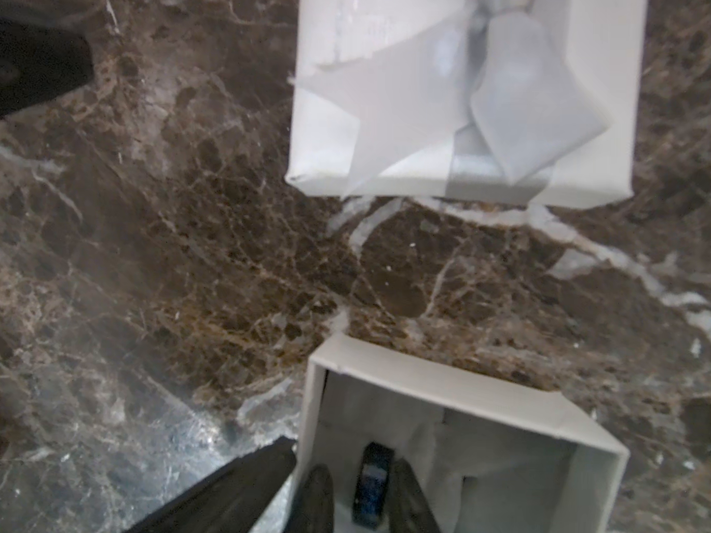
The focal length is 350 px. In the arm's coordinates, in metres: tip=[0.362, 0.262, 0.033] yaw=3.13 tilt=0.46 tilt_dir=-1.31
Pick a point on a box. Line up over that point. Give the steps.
Box: pixel (358, 14)
Spot straight below the gripper: (361, 482)
Error right in the picture ≈ 0.002 m
Error up in the picture ≈ 0.104 m
Picture right, in the arm's axes = (cos(yaw), sin(yaw)) = (cos(3.13), sin(3.13)) = (-1.000, 0.012)
Picture up, in the arm's axes = (-sin(yaw), cos(yaw)) = (-0.012, -1.000)
Move = error right · picture right + error up · picture up = 0.002 · (-1.000, 0.012) + 0.104 · (-0.012, -1.000) = (-0.003, -0.104) m
New position = tip + move = (0.362, 0.262) + (-0.003, -0.104) = (0.359, 0.158) m
Distance to move = √((-0.003)² + (-0.104)²) = 0.104 m
Already lined up (within 0.02 m)? 0.104 ≥ 0.02, so no
